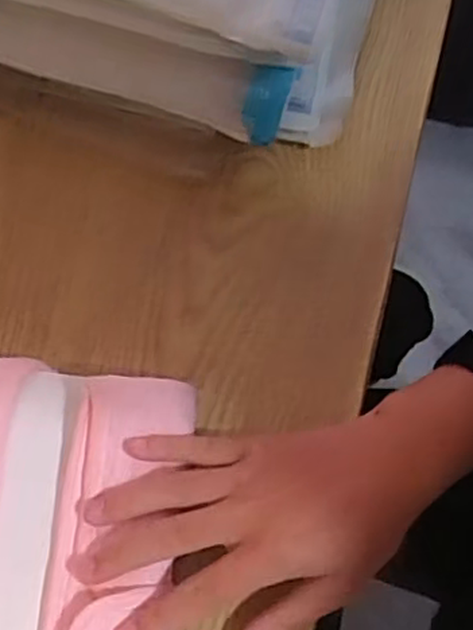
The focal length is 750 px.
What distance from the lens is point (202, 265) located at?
1.554 ft

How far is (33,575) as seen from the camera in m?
0.387

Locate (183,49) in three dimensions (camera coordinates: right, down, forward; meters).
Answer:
(-0.033, -0.167, 0.480)

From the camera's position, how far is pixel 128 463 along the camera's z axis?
0.403 m

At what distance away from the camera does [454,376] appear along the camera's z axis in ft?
1.323

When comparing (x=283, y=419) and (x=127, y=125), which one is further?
(x=127, y=125)

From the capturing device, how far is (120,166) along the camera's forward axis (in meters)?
0.498

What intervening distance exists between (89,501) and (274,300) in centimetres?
16.2

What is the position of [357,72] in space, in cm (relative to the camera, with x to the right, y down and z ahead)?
(8.4, -16.8, 52.1)

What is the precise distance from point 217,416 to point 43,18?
272mm

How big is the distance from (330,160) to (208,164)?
82 millimetres

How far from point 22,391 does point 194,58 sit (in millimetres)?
231

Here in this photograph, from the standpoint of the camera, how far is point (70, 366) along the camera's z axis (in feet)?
1.484

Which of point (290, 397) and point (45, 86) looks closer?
point (290, 397)

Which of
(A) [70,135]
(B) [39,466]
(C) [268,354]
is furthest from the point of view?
(A) [70,135]

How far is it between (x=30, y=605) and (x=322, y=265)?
0.846 feet

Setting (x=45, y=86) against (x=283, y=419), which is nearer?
(x=283, y=419)

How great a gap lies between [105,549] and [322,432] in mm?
129

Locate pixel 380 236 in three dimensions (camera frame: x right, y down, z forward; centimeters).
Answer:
(9.4, -5.1, 48.7)

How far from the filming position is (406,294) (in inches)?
25.05

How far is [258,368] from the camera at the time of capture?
0.445 meters

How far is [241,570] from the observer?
0.361 meters

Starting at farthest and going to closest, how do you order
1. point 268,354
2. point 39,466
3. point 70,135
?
point 70,135 > point 268,354 > point 39,466
